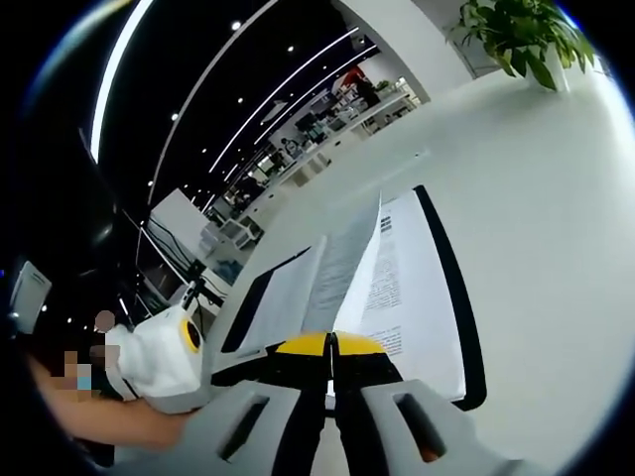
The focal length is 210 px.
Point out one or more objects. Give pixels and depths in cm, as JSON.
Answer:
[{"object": "page", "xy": [342, 268], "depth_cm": 30.1}]

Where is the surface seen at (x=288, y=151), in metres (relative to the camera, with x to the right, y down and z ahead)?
(-1.099, -2.667, 5.641)

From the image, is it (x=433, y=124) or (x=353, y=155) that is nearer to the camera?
(x=433, y=124)

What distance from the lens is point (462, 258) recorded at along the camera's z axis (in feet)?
0.578

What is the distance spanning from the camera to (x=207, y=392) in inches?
4.38

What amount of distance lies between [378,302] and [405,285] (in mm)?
33

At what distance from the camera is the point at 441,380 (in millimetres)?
105

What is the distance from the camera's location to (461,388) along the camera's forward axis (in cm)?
9.3

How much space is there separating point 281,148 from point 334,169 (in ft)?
18.011

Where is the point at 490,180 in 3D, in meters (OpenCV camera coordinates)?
(0.218, -0.082, 0.205)

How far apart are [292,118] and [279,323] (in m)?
6.699

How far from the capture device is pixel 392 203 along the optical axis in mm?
331

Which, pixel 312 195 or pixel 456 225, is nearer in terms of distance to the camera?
pixel 456 225

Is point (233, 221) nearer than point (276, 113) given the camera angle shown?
Yes

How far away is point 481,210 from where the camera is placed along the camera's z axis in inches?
7.57

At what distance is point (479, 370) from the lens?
96 millimetres

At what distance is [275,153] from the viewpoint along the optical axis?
18.194ft

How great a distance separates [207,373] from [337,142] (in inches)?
94.91
